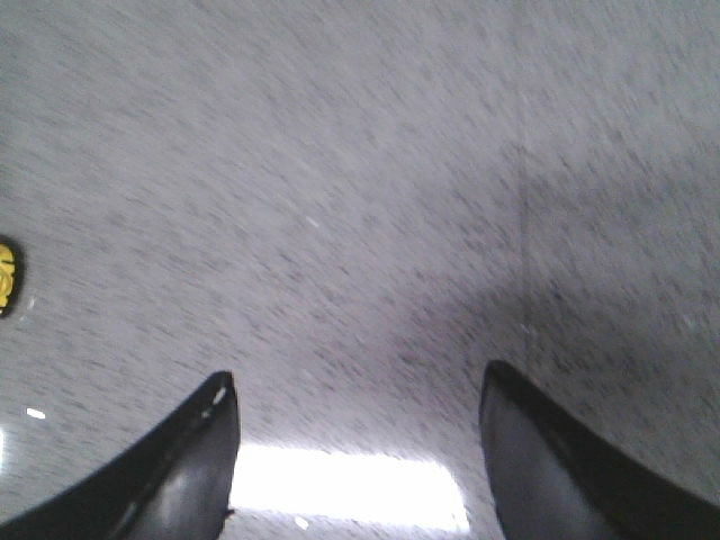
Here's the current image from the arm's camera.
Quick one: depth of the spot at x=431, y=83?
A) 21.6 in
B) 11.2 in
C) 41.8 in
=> B) 11.2 in
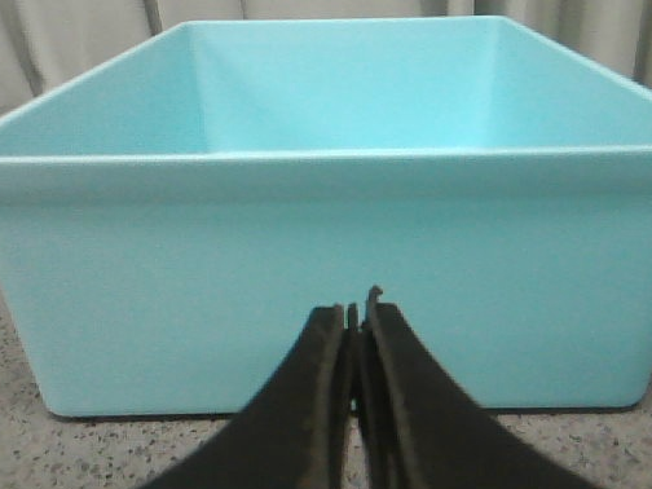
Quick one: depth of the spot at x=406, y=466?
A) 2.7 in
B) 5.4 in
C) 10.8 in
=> A) 2.7 in
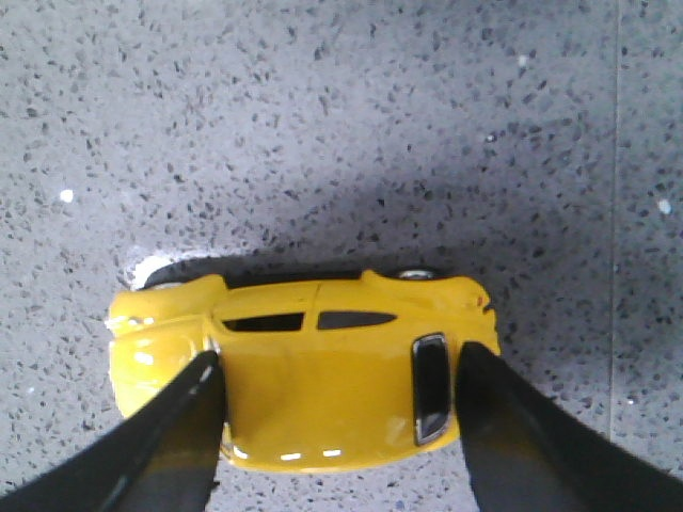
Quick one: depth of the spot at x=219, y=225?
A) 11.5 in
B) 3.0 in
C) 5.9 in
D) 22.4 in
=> C) 5.9 in
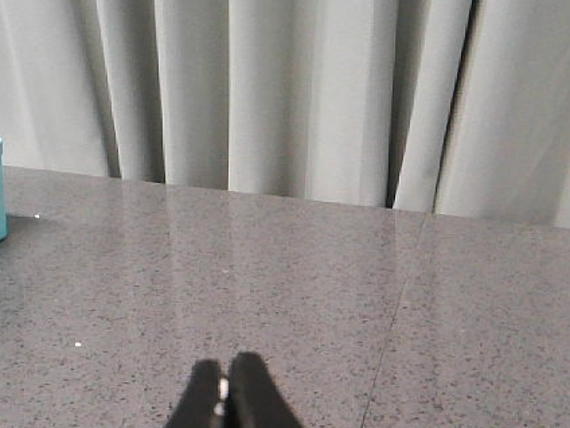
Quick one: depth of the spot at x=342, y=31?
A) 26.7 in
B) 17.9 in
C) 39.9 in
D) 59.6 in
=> A) 26.7 in
